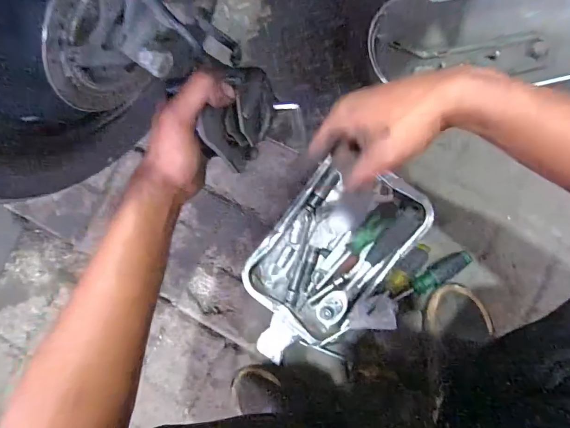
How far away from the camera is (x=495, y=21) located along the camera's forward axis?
0.610m

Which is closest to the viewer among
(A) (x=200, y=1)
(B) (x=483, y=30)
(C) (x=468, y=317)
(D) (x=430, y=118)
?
(D) (x=430, y=118)

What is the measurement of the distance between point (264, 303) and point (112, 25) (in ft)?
1.465

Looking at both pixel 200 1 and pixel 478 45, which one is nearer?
pixel 200 1

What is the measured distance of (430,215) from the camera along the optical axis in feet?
1.969

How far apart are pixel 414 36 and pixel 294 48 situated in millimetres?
202

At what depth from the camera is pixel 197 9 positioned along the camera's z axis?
354 mm

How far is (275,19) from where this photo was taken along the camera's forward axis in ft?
2.095

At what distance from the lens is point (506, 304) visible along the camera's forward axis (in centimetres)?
64.0

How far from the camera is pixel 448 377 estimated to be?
558 mm

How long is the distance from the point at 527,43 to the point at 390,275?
0.448 metres

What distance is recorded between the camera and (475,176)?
64.4cm

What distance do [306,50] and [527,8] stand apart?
359mm

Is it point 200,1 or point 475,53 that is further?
point 475,53

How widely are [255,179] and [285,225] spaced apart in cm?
10.5

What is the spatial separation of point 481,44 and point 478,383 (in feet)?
1.778

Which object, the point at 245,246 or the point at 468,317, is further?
the point at 245,246

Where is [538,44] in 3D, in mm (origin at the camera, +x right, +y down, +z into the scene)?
(421, -281, 614)

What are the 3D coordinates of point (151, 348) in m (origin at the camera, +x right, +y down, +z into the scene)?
(-0.242, 0.243, 0.637)

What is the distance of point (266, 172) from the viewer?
0.644m

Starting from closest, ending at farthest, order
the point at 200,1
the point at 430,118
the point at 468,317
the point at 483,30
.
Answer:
the point at 430,118, the point at 200,1, the point at 468,317, the point at 483,30

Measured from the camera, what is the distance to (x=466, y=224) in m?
0.629

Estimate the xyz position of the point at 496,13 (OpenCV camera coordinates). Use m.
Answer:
(0.347, -0.330, 0.606)
